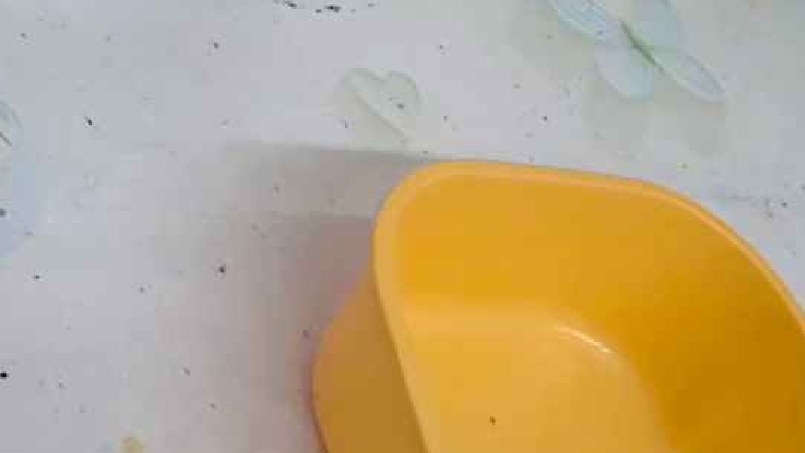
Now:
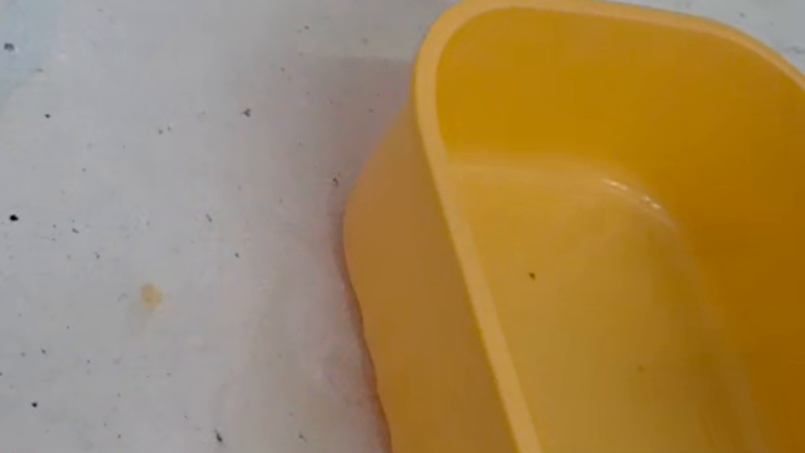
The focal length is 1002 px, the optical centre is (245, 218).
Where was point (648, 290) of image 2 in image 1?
[603, 431]
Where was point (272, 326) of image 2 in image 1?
out of view
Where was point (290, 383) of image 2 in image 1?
out of view
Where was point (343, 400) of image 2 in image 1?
out of view
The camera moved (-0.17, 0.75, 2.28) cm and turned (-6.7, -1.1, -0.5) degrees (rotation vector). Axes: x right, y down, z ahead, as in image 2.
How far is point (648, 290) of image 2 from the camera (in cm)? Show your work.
Same point in image 1: (603, 431)
Lens distortion: small, but non-square pixels can throw off triangulation
Depth ≈ 33.5 cm
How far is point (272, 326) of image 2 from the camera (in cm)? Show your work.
Same point in image 1: out of view, so can't triangulate
Depth ≈ 27.5 cm
